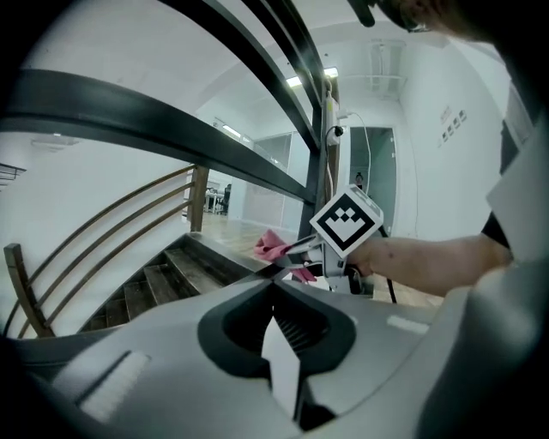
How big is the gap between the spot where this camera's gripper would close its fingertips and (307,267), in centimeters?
14.9

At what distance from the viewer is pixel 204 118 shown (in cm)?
194.0

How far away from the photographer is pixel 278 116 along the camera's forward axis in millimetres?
2757

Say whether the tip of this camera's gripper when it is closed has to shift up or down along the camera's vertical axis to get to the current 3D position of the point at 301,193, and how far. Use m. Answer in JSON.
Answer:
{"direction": "up", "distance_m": 0.119}

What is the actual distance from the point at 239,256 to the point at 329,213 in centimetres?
81.0

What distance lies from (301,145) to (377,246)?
2.820 meters

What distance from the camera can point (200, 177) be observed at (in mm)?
1206

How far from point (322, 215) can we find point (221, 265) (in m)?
0.864

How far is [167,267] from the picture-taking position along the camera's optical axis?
0.925 meters

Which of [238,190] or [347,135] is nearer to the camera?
[347,135]

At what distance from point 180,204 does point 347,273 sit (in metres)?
1.445

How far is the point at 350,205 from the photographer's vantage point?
0.153 m

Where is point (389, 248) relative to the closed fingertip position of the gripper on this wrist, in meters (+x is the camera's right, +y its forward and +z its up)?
(0.162, 0.035, 0.010)

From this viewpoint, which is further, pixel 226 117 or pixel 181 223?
pixel 226 117

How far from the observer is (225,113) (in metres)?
2.336

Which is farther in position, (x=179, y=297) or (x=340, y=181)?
(x=340, y=181)

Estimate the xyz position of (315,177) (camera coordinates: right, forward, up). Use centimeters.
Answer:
(14.0, 39.3, 13.3)

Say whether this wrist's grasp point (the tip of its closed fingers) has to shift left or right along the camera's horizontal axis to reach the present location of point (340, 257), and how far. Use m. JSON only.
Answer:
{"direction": "right", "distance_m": 0.087}

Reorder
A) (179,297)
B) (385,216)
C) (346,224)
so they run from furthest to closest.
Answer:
(385,216), (179,297), (346,224)

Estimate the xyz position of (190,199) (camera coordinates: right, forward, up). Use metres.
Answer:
(-0.831, 1.197, 0.196)

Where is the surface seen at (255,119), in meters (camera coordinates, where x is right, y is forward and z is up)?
(-0.465, 3.117, 2.799)

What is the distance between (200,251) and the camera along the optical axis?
39.05 inches

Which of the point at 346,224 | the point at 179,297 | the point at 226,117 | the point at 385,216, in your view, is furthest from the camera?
the point at 226,117

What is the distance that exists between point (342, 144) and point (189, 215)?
267.4 cm

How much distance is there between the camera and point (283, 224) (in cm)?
264.2

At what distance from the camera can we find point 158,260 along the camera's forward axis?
2.995ft

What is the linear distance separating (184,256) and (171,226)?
0.349 meters
